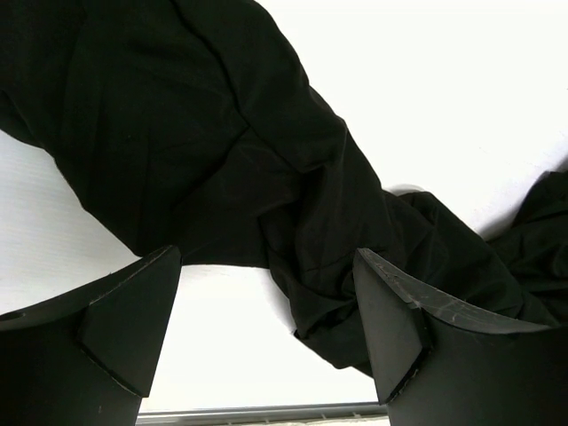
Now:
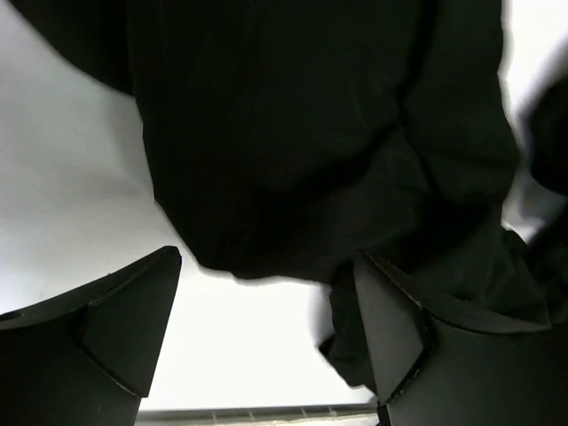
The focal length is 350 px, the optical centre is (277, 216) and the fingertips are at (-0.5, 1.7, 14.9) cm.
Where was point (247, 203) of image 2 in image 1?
[152, 202]
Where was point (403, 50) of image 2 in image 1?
[220, 81]
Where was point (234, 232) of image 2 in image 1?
[148, 223]
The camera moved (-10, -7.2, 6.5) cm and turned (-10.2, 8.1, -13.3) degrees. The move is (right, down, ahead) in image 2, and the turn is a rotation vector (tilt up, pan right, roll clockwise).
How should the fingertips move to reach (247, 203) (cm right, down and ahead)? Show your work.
Match in image 1: (152, 202)
Lens distortion: small
Without the rotation = (152, 202) rotated by (10.2, -8.1, 13.3) degrees = (103, 98)
Shift in x = 103 - 247 = -144 px
Pixels from centre = 103 - 277 = -174 px
Depth = (focal length · move right - pixels from centre · move ahead) / shift = (350 · (-10) - (-174) · 6.5) / (-144) = (-3500 - (-1131)) / (-144) = -2369 / (-144) = 16.5 cm
Right of the camera = (x - centre x) · depth / focal length = (247 - 277) · 16.5 / 350 = -1.4 cm
Down from the camera = (y - centre y) · depth / focal length = (203 - 216) · 16.5 / 350 = -0.6 cm
From the fingertips = (right, down, depth) - fingertips = (-1.4, -0.6, 16.5) - (-0.5, 1.7, 14.9) = (-0.9, -2.3, 1.6) cm
Is that point where the fingertips would close? no
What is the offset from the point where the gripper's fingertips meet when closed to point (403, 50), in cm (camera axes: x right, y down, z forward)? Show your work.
Match in image 1: (220, 81)
Lens distortion: small
Without the rotation = (220, 81) rotated by (10.2, -8.1, 13.3) degrees = (205, -19)
Shift in x = 205 - 403 = -198 px
Pixels from centre = 205 - 277 = -72 px
Depth = (focal length · move right - pixels from centre · move ahead) / shift = (350 · (-10) - (-72) · 6.5) / (-198) = (-3500 - (-468)) / (-198) = -3032 / (-198) = 15.3 cm
Right of the camera ≈ 5.6 cm
Down from the camera ≈ -7.4 cm
From the fingertips = (right, down, depth) - fingertips = (5.6, -7.4, 15.3) - (-0.5, 1.7, 14.9) = (6.1, -9.1, 0.4) cm
Is that point where the fingertips would close? no
